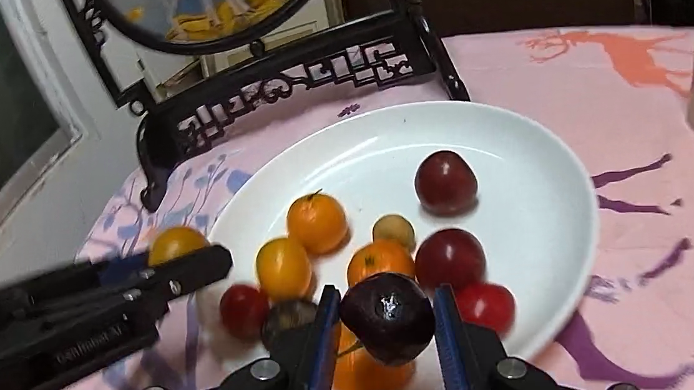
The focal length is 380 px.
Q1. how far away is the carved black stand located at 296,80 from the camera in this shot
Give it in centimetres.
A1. I'd estimate 40.8 cm.

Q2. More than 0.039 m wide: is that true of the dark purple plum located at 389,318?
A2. No

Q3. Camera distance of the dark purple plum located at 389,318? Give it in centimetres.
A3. About 11.4 cm from the camera.

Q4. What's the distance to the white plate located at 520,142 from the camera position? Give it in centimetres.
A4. The camera is 25.8 cm from the white plate located at 520,142.

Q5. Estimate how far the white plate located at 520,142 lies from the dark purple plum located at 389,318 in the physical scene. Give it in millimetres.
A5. About 188 mm.

